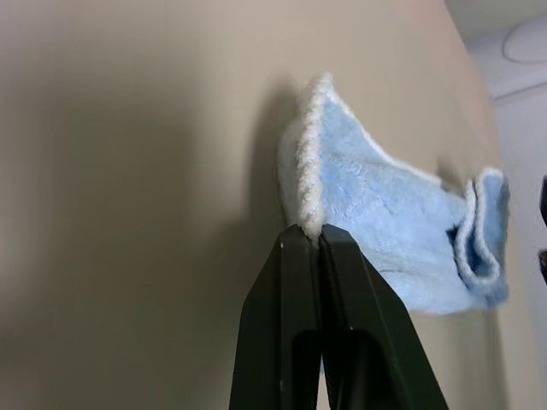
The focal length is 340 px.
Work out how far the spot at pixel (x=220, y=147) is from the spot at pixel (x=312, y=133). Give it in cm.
2.9 centimetres
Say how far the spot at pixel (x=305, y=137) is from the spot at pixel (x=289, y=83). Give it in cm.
4.8 centimetres
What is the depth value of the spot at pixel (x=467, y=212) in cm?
23.3 centimetres
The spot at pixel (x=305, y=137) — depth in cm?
10.3 centimetres
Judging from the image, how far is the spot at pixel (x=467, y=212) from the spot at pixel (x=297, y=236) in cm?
20.0 centimetres
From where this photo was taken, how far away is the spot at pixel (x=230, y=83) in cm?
11.4 centimetres
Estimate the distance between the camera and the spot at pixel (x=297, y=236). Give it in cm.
8.1 centimetres
